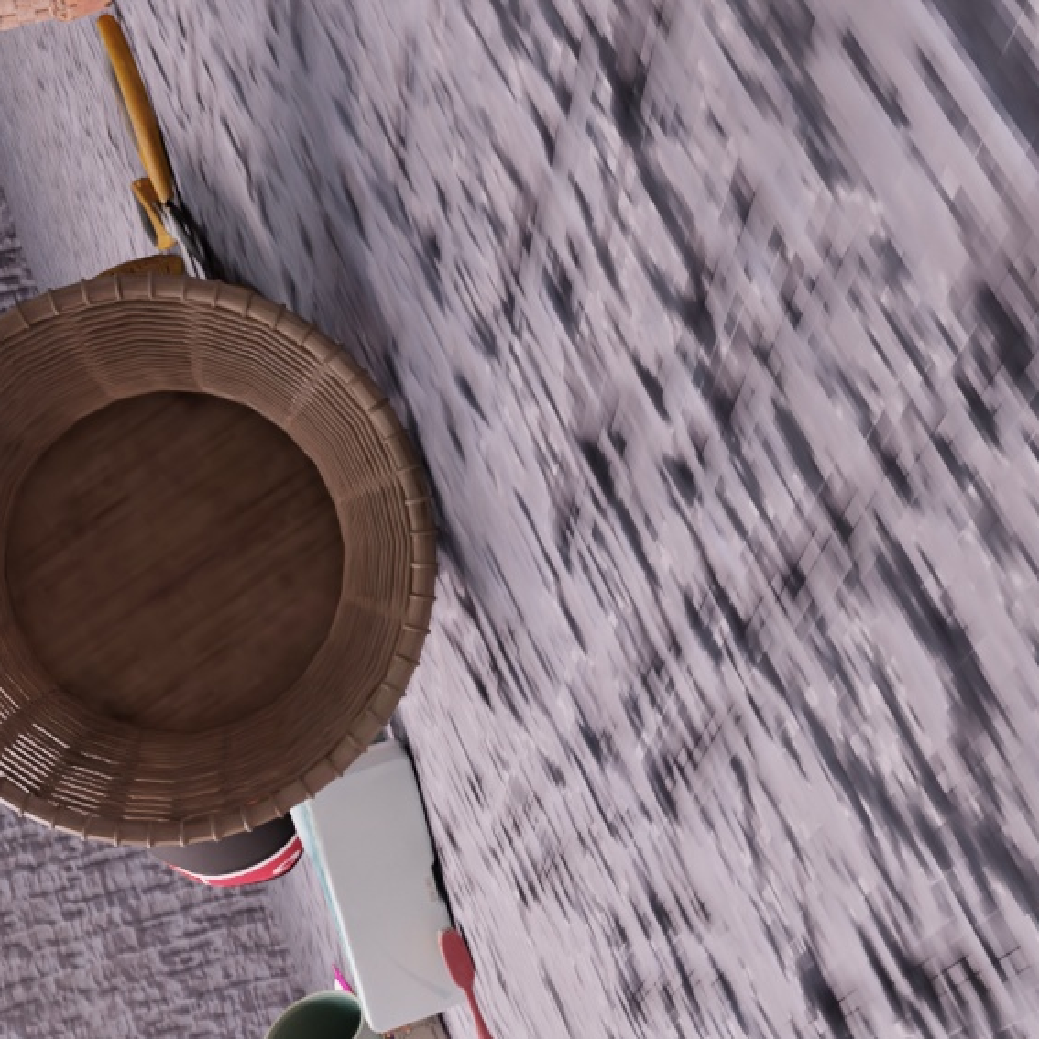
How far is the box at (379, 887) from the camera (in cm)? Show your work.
Edges: (356, 759), (444, 1014)
Real size ≈ 16.1 cm
Size in pixels = √((444 - 356)² + (1014 - 759)²) = 270 px
Focal length ≈ 1680 px
Depth = focal length · real size / size in pixels = 1680 · 16.1 / 270 = 100.2 cm
